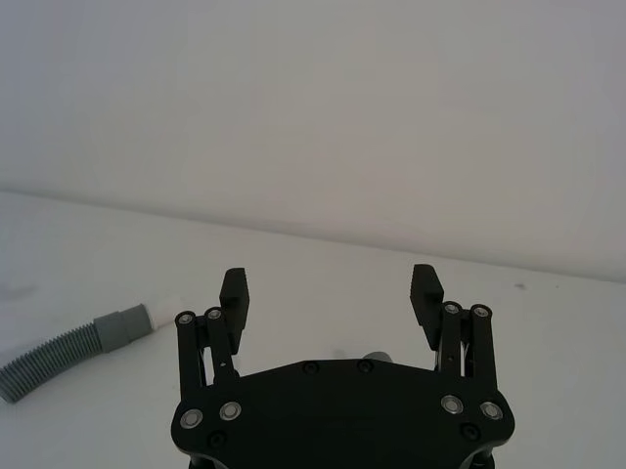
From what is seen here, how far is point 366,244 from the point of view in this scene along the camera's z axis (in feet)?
1.484

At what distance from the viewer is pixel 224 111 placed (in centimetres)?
42.0

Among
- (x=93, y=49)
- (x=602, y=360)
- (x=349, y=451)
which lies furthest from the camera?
(x=93, y=49)

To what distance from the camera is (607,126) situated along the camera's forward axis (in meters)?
0.327

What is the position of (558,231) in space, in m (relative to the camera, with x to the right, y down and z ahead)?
(0.254, -0.004, 0.398)

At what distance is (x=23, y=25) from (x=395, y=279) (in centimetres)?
47.6

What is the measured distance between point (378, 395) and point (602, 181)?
368 millimetres

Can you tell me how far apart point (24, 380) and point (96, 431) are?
62 mm

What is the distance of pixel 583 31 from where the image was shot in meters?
0.300

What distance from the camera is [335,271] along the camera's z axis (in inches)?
16.20

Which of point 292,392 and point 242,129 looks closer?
point 292,392

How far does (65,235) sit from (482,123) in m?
0.468

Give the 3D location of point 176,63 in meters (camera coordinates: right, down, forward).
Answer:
(-0.145, -0.180, 0.401)

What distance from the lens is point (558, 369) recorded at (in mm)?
293

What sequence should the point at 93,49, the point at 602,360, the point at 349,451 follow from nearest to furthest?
1. the point at 349,451
2. the point at 602,360
3. the point at 93,49

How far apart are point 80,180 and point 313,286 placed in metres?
0.369

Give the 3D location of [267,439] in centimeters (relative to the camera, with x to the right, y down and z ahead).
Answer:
(-1.2, 5.3, 9.8)

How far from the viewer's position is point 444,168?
0.380 meters

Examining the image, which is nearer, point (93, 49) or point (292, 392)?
point (292, 392)

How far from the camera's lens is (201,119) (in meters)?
0.432

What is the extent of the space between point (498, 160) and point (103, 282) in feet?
1.323

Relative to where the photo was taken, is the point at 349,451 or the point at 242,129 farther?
the point at 242,129

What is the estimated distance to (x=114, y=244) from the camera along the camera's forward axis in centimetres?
43.2
